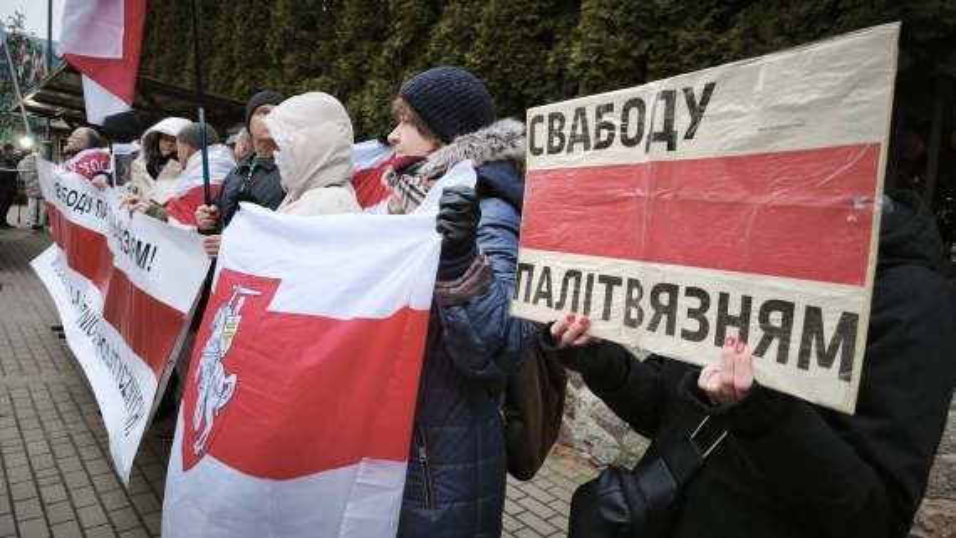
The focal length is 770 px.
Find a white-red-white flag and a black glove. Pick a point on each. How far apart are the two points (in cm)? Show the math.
White-red-white flag: at (304, 377), depth ≈ 185.5 cm
Black glove: at (458, 220), depth ≈ 171.0 cm
Gap across the image ≈ 52.4 cm
Depth gap = 185.5 - 171.0 = 14.5 cm
Straight-line distance = sqrt(gap across the image^2 + depth gap^2) = sqrt(52.4^2 + 14.5^2) = 54.4 cm
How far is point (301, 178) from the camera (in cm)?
246.0
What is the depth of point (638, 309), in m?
1.51
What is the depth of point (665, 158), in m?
1.49
